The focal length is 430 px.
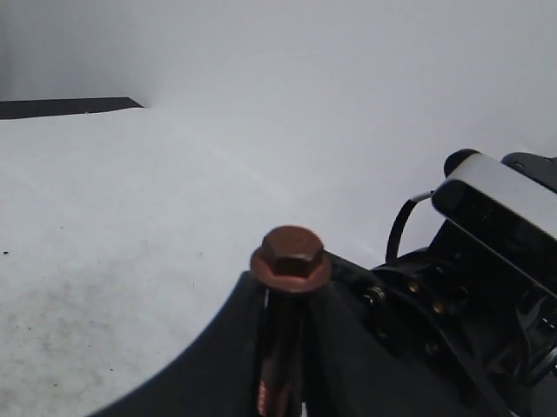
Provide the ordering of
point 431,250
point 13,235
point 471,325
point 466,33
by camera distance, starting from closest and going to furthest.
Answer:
point 471,325
point 431,250
point 13,235
point 466,33

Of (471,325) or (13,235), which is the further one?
(13,235)

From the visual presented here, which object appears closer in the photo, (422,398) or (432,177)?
(422,398)

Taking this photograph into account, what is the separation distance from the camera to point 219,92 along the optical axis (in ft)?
2.596

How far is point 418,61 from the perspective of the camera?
2.107 feet

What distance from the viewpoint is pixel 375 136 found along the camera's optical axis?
0.703 meters

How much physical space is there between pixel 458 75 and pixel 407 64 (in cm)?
7.3

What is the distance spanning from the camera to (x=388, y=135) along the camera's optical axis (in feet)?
2.281

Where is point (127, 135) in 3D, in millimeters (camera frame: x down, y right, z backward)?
(-90, -253, -719)

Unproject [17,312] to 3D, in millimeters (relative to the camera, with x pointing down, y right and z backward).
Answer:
(99, -212, -351)

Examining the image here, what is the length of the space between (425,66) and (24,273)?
57.2 centimetres

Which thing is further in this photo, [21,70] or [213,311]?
[21,70]

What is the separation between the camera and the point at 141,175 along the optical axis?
2.061 ft

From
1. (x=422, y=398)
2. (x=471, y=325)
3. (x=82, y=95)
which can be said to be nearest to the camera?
(x=422, y=398)

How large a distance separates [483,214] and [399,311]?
0.052 meters

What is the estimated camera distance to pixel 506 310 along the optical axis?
198mm

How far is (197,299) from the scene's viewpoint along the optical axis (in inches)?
18.11

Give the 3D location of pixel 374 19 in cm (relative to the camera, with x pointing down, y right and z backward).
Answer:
(-25.6, 14.3, -64.7)

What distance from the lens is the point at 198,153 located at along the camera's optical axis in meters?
0.794

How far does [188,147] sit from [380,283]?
65.5 cm

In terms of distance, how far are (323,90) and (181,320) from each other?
17.59 inches

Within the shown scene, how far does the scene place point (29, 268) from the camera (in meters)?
0.394

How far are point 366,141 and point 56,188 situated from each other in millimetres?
462
